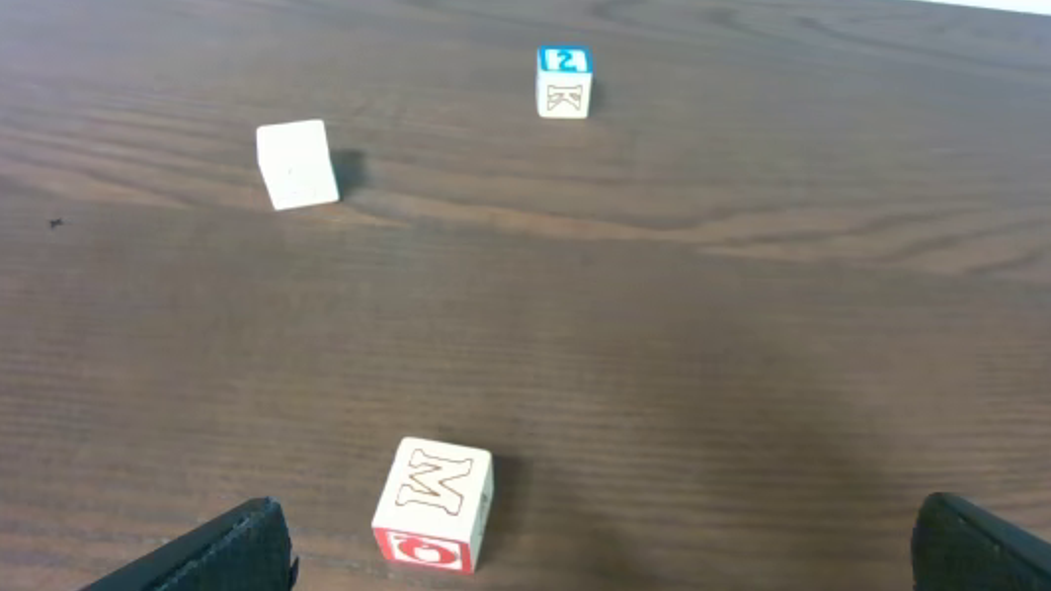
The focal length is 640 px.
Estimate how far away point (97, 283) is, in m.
0.268
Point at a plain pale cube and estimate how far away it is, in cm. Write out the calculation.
Location: (297, 167)
Opposite edges: (290, 122), (304, 206)
Span in the image = sqrt((304 - 290)^2 + (206 - 122)^2) = 85 px
Real span ≈ 3.9 cm
Depth = focal length * real span / span in the image = 640 * 3.9 / 85 = 29.4 cm
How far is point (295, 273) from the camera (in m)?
0.283
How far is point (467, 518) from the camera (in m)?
0.190
